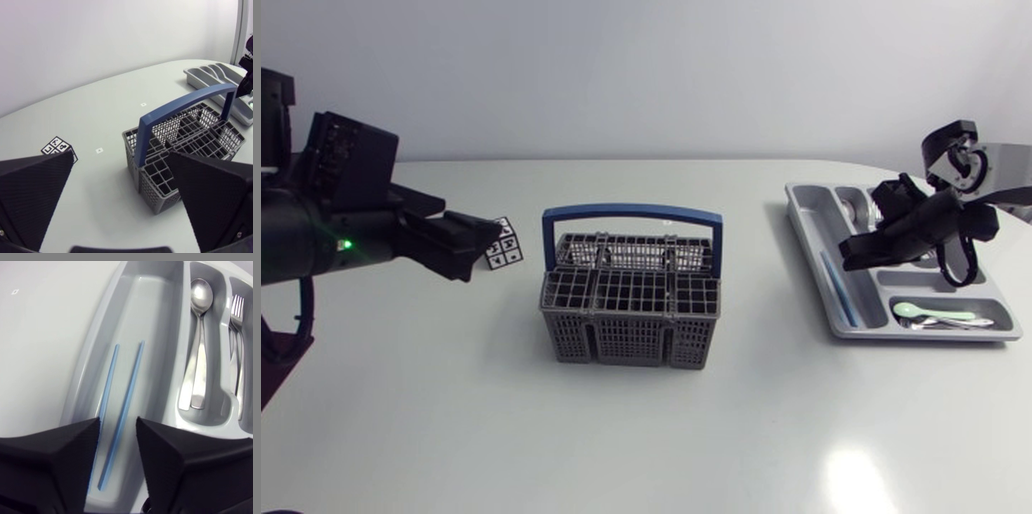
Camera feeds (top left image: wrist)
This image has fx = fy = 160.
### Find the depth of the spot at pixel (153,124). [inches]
7.6 inches.

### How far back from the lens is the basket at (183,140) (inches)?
10.8 inches.

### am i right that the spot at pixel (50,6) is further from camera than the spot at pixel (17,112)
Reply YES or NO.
NO.

